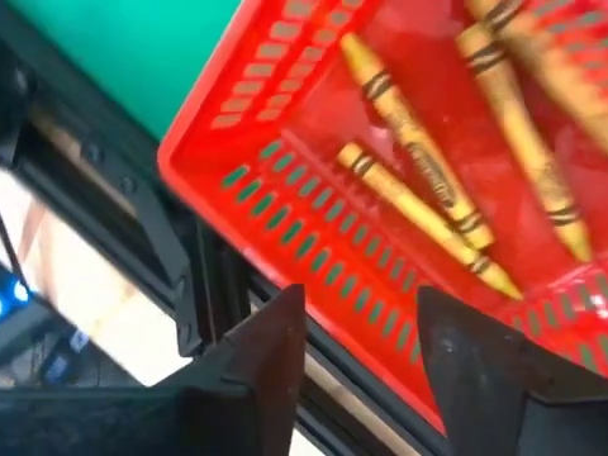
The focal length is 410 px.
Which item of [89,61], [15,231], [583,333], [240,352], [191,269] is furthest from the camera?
[15,231]

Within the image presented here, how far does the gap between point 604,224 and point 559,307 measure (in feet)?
0.11

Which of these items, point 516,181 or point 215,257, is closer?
point 516,181

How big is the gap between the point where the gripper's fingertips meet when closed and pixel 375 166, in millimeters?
66

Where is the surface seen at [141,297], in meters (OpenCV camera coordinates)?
(-0.103, 0.044, 0.265)

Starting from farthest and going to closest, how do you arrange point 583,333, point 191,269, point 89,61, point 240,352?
point 89,61 > point 191,269 > point 583,333 > point 240,352

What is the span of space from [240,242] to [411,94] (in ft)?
0.26

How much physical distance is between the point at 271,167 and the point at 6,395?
0.417 feet

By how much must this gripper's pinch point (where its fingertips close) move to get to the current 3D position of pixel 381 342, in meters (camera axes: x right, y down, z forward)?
(0.011, 0.020, 0.032)

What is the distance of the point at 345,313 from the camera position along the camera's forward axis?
139 mm

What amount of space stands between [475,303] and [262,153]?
0.11 meters

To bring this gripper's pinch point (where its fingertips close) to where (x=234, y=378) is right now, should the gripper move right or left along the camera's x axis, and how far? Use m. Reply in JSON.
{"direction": "left", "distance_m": 0.026}

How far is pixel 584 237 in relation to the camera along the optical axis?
0.14m

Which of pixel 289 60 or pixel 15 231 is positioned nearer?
pixel 289 60

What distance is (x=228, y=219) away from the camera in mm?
133

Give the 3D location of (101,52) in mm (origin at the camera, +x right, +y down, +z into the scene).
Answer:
(-91, -79, 189)

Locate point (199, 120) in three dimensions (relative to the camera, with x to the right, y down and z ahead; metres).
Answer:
(-0.031, -0.032, 0.124)

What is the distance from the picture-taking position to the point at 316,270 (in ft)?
0.46

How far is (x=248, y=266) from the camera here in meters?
0.19

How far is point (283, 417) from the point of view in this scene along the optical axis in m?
0.08

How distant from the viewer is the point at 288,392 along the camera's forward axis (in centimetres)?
7.8

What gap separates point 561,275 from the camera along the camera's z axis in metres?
0.15

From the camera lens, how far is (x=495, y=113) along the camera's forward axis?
0.14 meters

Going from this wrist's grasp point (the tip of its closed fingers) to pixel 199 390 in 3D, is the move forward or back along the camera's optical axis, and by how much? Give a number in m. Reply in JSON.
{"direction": "back", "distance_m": 0.071}

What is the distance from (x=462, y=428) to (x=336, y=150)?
11.4 cm

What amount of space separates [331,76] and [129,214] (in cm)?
13.7
